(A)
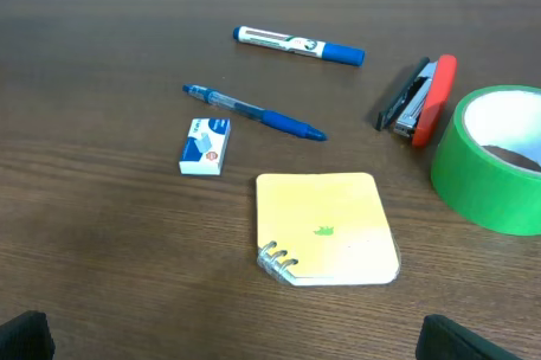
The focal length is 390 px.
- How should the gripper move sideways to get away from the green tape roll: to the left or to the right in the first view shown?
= left
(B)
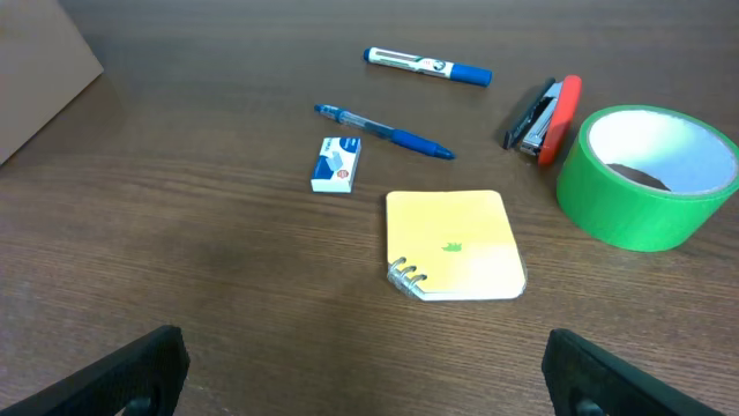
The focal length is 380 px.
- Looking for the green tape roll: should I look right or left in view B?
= right
